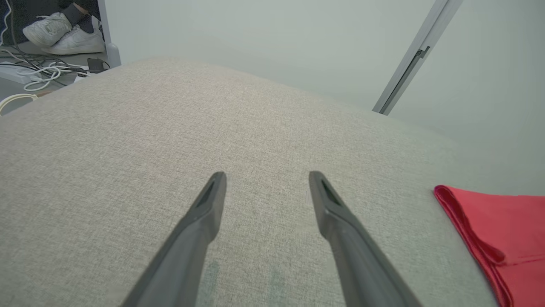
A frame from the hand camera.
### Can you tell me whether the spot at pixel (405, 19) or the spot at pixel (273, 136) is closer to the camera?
spot at pixel (273, 136)

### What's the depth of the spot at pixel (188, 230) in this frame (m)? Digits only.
0.071

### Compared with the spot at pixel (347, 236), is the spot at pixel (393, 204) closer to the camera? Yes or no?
No

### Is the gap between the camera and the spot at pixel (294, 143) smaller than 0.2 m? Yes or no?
No

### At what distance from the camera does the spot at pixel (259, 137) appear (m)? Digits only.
0.250

